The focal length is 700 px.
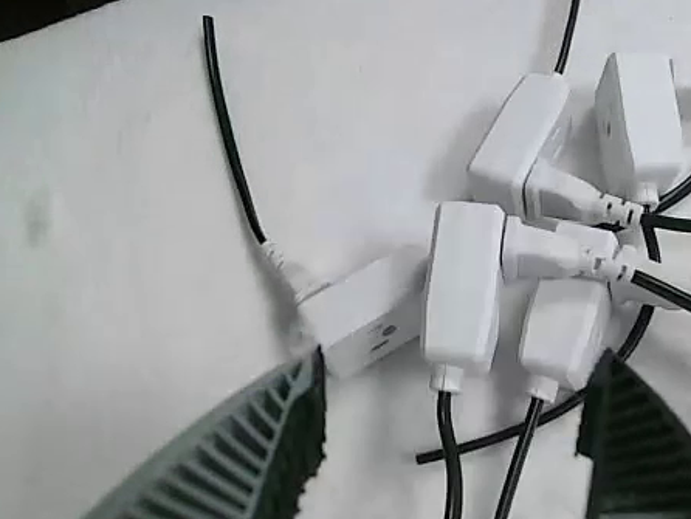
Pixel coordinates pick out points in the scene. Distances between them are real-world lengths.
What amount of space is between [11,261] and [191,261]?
7.2cm

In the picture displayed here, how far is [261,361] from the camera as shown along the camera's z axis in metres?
0.235

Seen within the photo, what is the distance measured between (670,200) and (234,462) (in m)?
0.174

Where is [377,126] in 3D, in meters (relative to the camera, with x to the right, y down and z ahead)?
(0.012, -0.049, 0.258)

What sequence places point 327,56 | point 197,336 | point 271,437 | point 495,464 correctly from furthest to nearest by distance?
point 327,56, point 197,336, point 495,464, point 271,437

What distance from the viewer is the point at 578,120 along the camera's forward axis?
0.796 feet

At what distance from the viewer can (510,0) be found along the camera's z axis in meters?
0.263

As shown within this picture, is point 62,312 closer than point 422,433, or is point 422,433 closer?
point 422,433

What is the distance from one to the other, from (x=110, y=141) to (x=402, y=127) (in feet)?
0.372

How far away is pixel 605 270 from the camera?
20.2cm

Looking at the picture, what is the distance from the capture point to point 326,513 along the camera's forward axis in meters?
0.217

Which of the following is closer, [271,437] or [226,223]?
[271,437]

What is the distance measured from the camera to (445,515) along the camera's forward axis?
7.56 inches

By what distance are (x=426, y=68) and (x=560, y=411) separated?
131 mm

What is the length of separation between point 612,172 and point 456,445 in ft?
0.339

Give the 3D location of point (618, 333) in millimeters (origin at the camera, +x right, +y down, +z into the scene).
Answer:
(82, 22, 213)

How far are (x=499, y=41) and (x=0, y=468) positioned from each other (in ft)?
0.758

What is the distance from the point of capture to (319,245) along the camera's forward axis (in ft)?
0.814

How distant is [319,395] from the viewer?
0.123 meters

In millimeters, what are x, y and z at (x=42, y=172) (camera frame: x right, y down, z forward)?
(-118, -34, 275)

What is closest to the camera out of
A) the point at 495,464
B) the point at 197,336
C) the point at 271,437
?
the point at 271,437

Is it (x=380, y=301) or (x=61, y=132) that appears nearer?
(x=380, y=301)

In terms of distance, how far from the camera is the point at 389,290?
21.8cm
